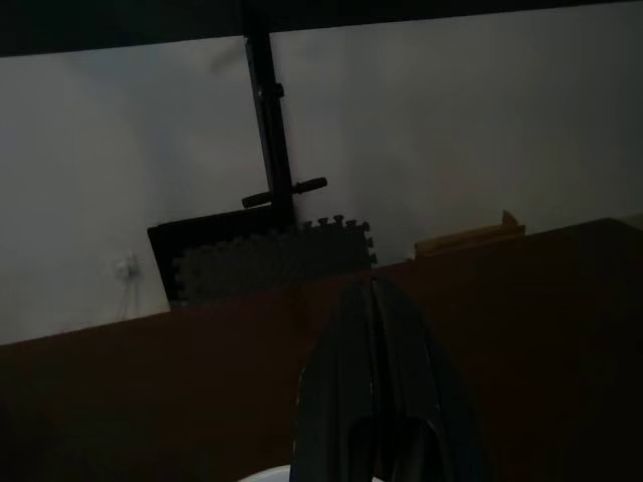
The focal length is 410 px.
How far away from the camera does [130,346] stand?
1.298ft

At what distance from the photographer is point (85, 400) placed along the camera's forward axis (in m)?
0.34

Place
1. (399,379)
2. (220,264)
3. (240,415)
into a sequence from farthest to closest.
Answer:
(220,264)
(240,415)
(399,379)

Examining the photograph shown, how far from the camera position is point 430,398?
0.07m

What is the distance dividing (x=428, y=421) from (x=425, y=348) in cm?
1.6

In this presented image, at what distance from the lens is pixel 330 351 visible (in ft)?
0.27

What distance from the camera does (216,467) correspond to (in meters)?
0.27

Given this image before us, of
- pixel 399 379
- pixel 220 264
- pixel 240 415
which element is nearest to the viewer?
pixel 399 379

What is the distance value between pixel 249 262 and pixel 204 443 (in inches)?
30.88

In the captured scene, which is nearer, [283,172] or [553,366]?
[553,366]

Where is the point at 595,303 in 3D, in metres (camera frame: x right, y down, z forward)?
(0.254, 0.065, 0.378)

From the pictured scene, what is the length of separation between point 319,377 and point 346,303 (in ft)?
0.07

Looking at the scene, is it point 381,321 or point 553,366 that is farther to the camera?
point 553,366

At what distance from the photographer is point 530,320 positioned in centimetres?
36.5

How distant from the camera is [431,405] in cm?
6.8

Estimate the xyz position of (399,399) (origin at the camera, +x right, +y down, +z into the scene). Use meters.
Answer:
(0.013, 0.028, 0.069)

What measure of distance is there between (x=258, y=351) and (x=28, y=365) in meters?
0.23

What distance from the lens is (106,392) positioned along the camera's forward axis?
34.1 cm

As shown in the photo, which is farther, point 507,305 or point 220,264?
point 220,264

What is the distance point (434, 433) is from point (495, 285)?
39.6 cm

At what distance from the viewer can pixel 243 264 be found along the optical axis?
3.461ft

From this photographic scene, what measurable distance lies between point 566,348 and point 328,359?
32.3 cm

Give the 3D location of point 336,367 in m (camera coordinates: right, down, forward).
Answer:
(0.002, 0.025, 0.077)
